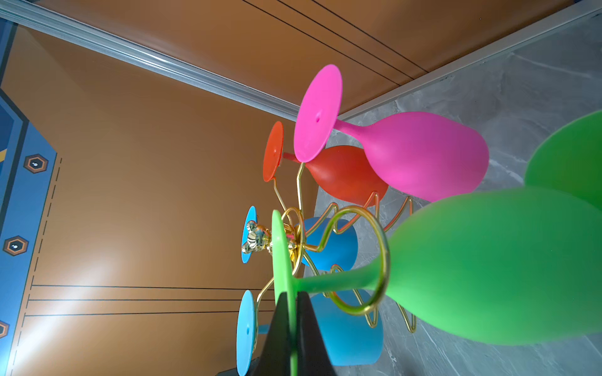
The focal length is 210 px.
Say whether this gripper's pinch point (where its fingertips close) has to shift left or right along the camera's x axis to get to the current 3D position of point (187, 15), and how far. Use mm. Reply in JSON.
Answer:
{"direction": "left", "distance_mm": 225}

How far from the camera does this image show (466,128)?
0.20 m

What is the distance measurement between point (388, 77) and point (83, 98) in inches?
31.57

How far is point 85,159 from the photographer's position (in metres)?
0.58

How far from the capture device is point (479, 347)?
286 millimetres

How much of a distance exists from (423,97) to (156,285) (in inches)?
33.70

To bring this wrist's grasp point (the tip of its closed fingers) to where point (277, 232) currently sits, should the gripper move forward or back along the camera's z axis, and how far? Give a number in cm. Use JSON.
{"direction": "forward", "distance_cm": 2.4}

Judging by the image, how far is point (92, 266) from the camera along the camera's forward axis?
1.924ft

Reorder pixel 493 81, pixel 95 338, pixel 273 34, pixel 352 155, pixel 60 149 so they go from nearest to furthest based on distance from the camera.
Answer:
pixel 352 155, pixel 493 81, pixel 273 34, pixel 60 149, pixel 95 338

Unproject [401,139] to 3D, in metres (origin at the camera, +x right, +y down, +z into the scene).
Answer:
(0.094, -0.035, 0.184)

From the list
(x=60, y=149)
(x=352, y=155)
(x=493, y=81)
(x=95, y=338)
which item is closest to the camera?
(x=352, y=155)

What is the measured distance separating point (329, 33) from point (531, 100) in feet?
1.10

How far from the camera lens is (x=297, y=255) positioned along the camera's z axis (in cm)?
20.1

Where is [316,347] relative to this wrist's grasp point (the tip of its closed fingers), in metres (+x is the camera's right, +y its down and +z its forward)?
(0.008, -0.004, -0.031)

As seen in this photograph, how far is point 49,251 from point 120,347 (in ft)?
1.05

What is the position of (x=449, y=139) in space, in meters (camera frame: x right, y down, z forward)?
(0.136, -0.034, 0.185)

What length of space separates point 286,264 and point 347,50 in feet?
1.60

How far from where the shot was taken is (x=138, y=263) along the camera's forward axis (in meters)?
0.63

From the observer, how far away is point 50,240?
55.2cm

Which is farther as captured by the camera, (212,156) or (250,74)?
(212,156)

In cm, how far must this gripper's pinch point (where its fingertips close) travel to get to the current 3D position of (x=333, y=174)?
20.3

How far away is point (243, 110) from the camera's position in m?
0.74

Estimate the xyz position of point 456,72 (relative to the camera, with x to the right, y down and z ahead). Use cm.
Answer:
(30.0, -19.0, 38.9)

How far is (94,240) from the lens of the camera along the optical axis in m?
0.59

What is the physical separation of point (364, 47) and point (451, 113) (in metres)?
0.21

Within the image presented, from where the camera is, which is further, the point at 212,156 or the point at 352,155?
the point at 212,156

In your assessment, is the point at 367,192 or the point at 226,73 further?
the point at 226,73
